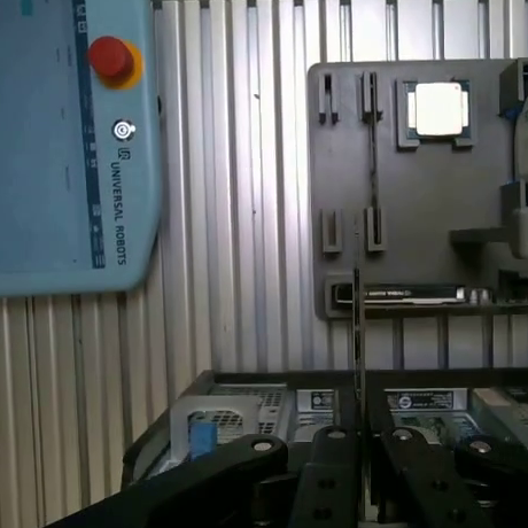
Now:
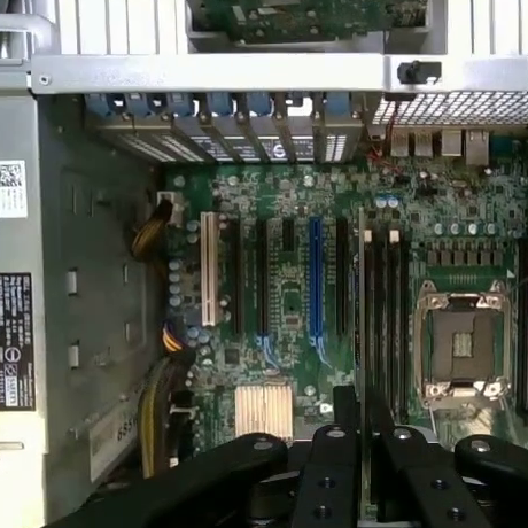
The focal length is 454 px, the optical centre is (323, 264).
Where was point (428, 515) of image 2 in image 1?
on the gripper
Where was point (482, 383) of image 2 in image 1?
out of view
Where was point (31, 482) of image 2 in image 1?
out of view
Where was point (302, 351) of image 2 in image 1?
out of view
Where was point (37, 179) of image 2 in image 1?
out of view
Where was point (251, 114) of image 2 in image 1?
hidden
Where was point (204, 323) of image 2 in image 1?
out of view
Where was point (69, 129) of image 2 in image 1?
hidden
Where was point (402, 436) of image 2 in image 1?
on the gripper
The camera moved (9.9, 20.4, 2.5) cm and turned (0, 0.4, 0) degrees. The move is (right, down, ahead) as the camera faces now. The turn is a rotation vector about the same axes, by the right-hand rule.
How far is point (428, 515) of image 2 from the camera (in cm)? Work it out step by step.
In image 1: it moves with the camera, so can't triangulate
Depth ≈ 7.4 cm
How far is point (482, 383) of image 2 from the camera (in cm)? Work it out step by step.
In image 1: out of view, so can't triangulate
Depth ≈ 35.5 cm
